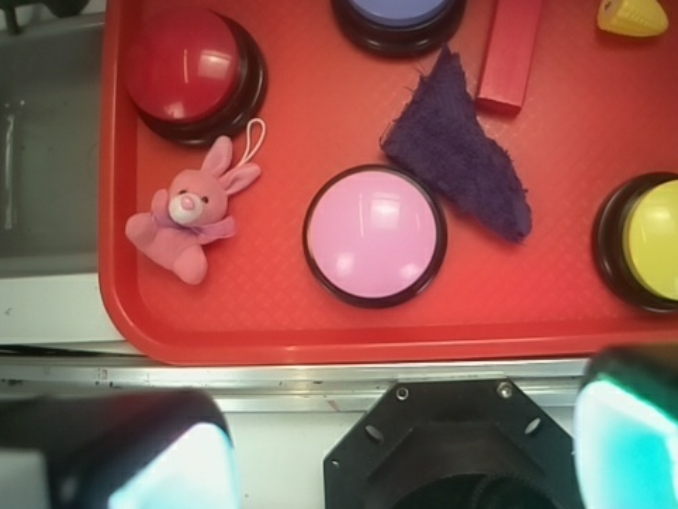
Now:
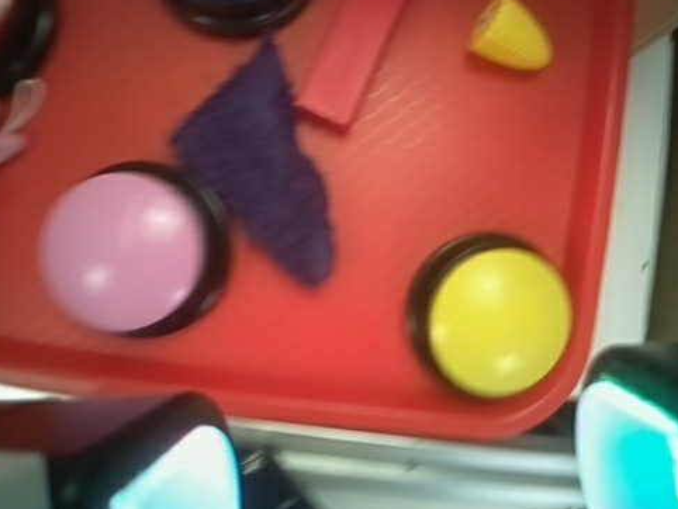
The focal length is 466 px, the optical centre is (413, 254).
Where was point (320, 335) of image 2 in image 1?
[527, 283]
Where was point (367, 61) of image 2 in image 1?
[524, 54]
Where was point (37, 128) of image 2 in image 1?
[264, 157]
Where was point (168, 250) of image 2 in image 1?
[412, 228]
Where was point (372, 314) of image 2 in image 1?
[566, 259]
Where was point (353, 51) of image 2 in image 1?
[511, 48]
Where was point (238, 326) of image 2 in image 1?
[461, 286]
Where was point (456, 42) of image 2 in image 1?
[586, 27]
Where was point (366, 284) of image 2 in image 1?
[557, 235]
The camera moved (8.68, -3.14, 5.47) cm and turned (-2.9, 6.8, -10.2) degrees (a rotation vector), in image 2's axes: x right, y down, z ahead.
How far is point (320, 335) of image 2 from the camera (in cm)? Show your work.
Same point in image 1: (527, 283)
Lens distortion: small
Corrected for the turn = (527, 283) rotated by (2.9, -6.8, 10.2) degrees = (465, 274)
Shift in x = 465 - 320 = 145 px
Pixels from centre = 465 - 413 = 52 px
Depth = (focal length * move right - pixels from centre * move ahead) / shift = (466 * 8.68 - 52 * 5.47) / 145 = (4044.88 - 284.44) / 145 = 3760.44 / 145 = 25.9 cm
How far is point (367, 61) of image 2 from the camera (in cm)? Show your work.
Same point in image 1: (524, 54)
Lens distortion: small
Corrected for the turn = (524, 54) rotated by (2.9, -6.8, 10.2) degrees = (504, 49)
Shift in x = 504 - 367 = 137 px
Pixels from centre = 504 - 413 = 91 px
Depth = (focal length * move right - pixels from centre * move ahead) / shift = (466 * 8.68 - 91 * 5.47) / 137 = (4044.88 - 497.77) / 137 = 3547.11 / 137 = 25.9 cm
